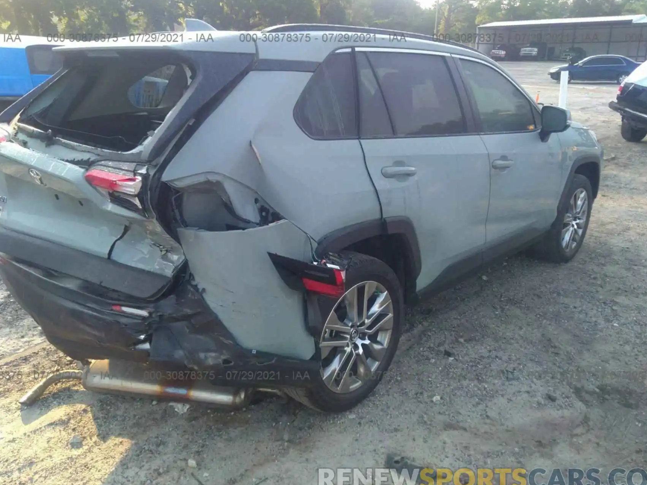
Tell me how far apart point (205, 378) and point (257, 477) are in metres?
0.55

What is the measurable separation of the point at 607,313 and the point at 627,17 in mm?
39398

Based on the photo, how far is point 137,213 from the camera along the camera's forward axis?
2.27 m

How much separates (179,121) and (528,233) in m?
3.06

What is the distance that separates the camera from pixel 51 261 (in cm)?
262

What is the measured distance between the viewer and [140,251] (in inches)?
95.6

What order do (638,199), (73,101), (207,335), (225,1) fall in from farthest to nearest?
1. (225,1)
2. (638,199)
3. (73,101)
4. (207,335)

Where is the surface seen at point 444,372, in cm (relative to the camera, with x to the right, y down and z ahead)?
(74, 80, 341)

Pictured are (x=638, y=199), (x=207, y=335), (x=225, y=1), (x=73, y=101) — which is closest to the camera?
(x=207, y=335)

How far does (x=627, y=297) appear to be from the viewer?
4.43m

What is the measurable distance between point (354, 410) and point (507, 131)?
88.3 inches

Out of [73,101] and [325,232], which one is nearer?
[325,232]

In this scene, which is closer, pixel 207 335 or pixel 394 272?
pixel 207 335

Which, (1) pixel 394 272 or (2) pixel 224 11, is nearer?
(1) pixel 394 272

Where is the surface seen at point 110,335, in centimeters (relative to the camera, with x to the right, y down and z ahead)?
(-92, 40, 242)

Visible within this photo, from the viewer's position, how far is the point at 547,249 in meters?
4.90

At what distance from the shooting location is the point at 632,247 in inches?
218

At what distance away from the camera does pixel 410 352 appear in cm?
362

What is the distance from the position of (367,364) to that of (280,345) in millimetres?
701

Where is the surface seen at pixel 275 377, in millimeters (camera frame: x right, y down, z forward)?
(-216, 610, 2530)

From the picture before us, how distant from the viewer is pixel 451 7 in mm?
63860

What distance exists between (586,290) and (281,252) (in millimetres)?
3202

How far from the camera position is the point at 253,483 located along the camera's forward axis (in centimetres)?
255
